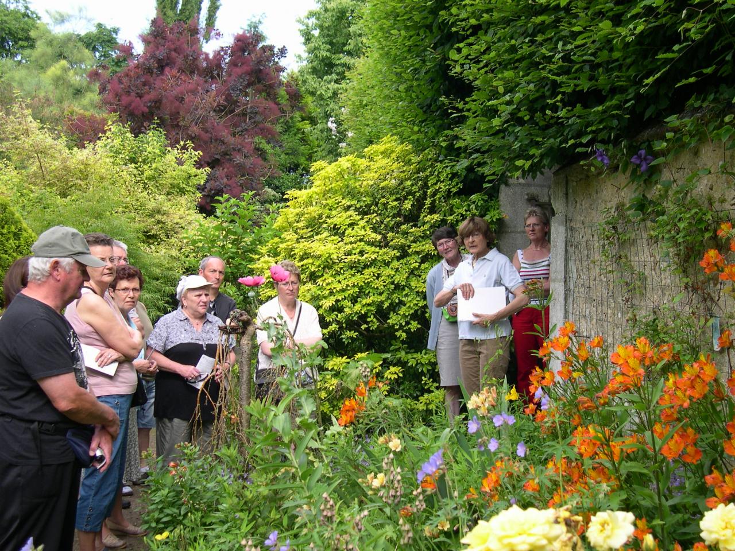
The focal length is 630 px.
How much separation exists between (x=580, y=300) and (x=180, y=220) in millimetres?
9469

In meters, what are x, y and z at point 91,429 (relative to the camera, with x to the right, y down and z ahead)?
(-1.34, 0.75, 3.08)

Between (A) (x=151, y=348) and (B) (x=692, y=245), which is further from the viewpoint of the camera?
(A) (x=151, y=348)

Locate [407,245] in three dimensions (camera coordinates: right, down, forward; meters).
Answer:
(0.41, -0.30, 6.52)

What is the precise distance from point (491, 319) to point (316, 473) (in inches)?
112

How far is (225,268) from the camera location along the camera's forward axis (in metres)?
7.87

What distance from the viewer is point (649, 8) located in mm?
3137

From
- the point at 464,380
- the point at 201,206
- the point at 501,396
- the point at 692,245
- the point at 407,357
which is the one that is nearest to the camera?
the point at 501,396

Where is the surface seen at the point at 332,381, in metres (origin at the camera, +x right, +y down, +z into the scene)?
(-0.25, 0.74, 4.40)

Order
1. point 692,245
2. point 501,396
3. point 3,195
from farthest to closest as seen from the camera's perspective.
point 3,195 > point 692,245 > point 501,396

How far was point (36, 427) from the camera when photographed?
2809 millimetres

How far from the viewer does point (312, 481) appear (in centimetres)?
221

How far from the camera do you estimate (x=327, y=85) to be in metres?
26.2

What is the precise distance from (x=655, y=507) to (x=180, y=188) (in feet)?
45.6

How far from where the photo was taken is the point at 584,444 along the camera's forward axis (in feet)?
6.35

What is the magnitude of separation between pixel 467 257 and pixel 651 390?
3278 millimetres

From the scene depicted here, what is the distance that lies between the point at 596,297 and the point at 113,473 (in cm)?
329

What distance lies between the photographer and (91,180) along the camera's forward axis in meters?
12.2

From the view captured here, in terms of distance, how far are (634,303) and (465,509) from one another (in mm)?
2295

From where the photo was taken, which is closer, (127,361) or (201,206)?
(127,361)

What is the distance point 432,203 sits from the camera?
6629mm

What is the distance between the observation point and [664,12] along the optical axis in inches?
120

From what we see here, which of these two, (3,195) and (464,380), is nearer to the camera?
(464,380)
